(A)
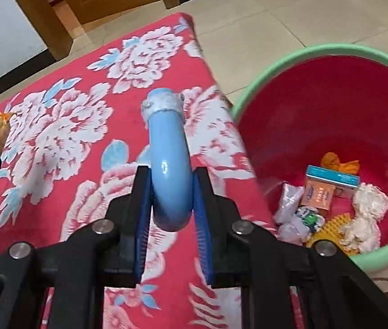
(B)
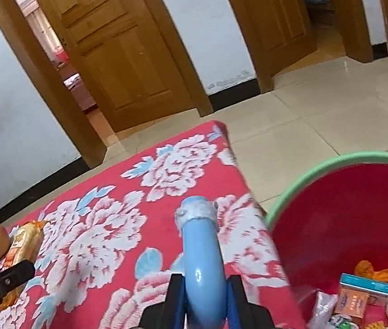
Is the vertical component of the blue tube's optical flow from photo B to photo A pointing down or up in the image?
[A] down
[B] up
[B]
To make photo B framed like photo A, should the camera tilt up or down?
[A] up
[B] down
[B]
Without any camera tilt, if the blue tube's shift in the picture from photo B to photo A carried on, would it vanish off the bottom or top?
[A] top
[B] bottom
[A]
